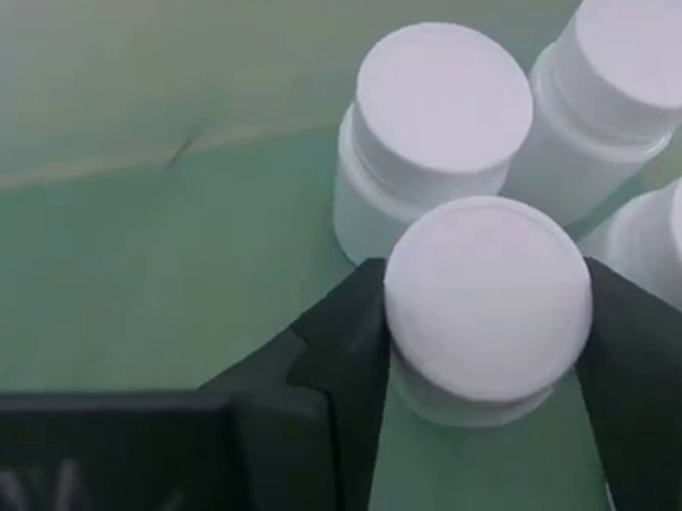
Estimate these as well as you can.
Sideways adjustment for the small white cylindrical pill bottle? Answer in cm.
Estimate: 0.1 cm to the right.

